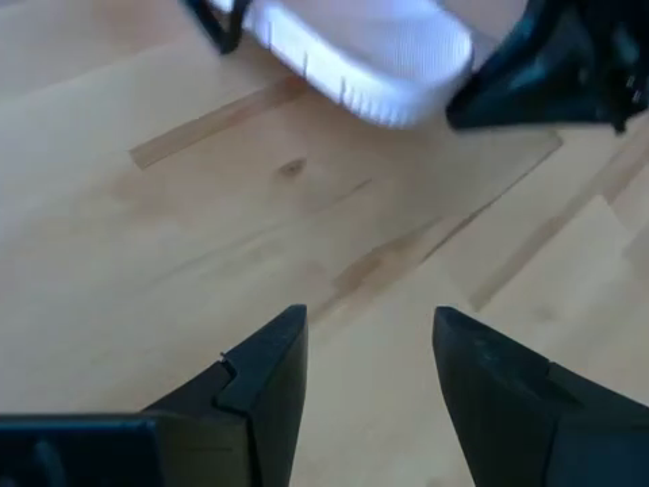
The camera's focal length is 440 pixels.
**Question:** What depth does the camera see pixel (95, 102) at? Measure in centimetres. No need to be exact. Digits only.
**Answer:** 21

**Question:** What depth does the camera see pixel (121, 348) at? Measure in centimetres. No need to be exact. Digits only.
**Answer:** 19

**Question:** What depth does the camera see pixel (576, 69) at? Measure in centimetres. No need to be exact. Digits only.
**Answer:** 19

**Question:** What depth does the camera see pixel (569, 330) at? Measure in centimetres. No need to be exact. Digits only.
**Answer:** 28

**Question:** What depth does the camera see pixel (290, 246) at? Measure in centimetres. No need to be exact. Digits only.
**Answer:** 23

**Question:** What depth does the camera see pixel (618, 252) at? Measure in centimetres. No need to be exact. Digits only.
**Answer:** 31

